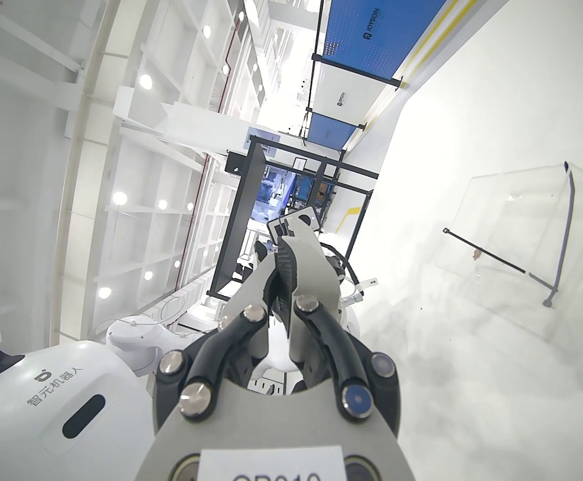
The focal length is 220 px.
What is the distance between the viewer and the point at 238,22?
312.2 cm

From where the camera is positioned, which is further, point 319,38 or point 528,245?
point 319,38

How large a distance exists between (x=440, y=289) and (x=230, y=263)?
85.8 centimetres

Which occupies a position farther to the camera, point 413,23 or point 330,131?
point 330,131

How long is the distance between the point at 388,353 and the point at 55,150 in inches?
102.28

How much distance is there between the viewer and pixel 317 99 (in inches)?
82.00

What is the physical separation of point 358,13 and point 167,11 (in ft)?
6.983

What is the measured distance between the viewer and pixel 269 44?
3.464 m

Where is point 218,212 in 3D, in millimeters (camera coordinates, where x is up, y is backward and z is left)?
(286, -3991, 1287)

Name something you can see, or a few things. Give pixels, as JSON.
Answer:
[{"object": "grey zip tie", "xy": [567, 227]}, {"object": "clear tray", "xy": [509, 191]}, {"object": "black zip tie", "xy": [483, 251]}]

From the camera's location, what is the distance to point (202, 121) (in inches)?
86.71

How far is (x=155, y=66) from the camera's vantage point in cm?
218.8

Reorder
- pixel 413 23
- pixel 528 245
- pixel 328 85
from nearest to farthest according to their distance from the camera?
pixel 528 245 → pixel 413 23 → pixel 328 85

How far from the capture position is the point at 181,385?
62 mm

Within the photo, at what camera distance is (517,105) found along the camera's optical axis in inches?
9.20

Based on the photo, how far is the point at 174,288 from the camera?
137.91 inches

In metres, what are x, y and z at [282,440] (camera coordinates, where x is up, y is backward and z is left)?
(-0.049, -0.049, 0.002)

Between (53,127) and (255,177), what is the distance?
1.935 m
